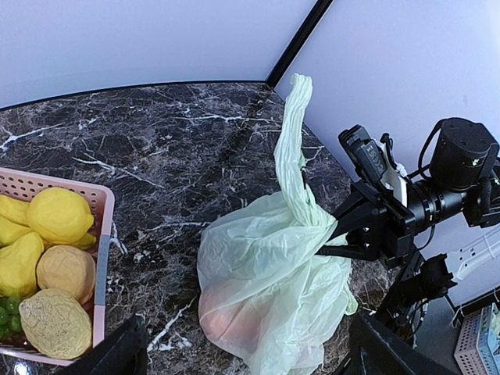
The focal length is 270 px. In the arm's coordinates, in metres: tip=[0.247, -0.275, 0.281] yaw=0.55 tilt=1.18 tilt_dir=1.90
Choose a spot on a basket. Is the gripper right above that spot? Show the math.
Basket: at (19, 185)
Spot straight below the gripper: (150, 357)
Gap right in the picture ≈ -0.220 m
Gap up in the picture ≈ 0.155 m
Picture right, in the arm's axes = (cos(yaw), sin(yaw)) = (cos(0.55), sin(0.55)) = (0.853, 0.523)
Picture up, in the arm's axes = (-sin(yaw), cos(yaw)) = (-0.523, 0.853)
Move = gap right × picture right + gap up × picture up = -0.220 × (0.853, 0.523) + 0.155 × (-0.523, 0.853) = (-0.269, 0.017) m
New position = tip + move = (0.247, -0.275) + (-0.269, 0.017) = (-0.022, -0.258) m
Distance to move = √((-0.269)² + 0.017²) = 0.270 m
Lined up (within 0.02 m)? 0.270 ≥ 0.02, so no
